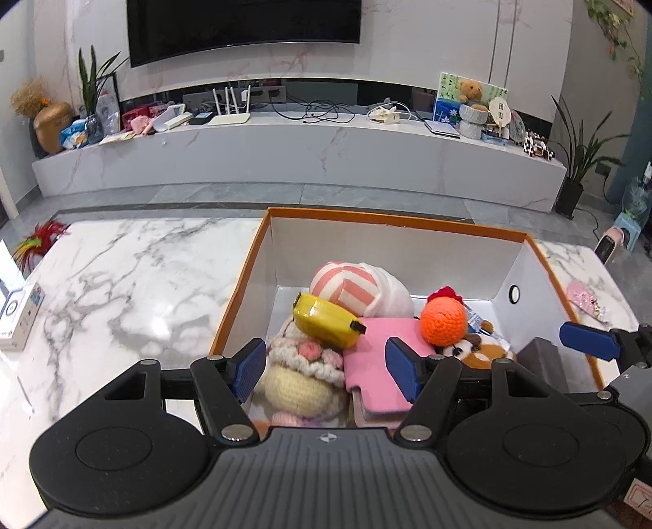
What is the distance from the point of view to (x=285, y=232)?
316mm

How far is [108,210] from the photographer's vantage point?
4.330ft

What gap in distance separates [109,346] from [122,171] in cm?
158.9

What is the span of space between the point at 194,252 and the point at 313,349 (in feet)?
0.96

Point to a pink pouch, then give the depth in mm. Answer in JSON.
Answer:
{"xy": [375, 354], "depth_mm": 233}

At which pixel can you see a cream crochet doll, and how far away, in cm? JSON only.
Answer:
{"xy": [297, 383], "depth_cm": 21.1}

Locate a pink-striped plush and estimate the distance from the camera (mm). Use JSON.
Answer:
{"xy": [350, 289], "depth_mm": 257}

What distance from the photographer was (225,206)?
1.30 m

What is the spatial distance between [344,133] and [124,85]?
1.39 m

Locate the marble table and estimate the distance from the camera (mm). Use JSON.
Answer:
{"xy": [122, 277], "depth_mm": 380}

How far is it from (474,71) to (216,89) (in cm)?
133.6

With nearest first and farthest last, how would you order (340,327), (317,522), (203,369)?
(317,522) → (203,369) → (340,327)

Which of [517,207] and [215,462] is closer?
[215,462]

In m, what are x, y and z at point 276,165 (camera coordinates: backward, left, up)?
(-1.382, 0.240, 0.508)

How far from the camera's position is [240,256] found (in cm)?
42.1

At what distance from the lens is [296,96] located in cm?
142.0

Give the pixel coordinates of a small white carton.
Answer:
[18,318]

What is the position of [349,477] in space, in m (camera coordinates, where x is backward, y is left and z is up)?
(-0.047, -0.004, -0.039)

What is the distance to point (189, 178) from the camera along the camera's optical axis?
1435mm

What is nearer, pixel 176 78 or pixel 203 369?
pixel 203 369

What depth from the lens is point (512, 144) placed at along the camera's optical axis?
1.30 meters

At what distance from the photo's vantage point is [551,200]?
1.34 meters

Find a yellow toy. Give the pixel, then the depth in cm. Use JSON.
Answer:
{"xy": [326, 321], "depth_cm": 21.8}
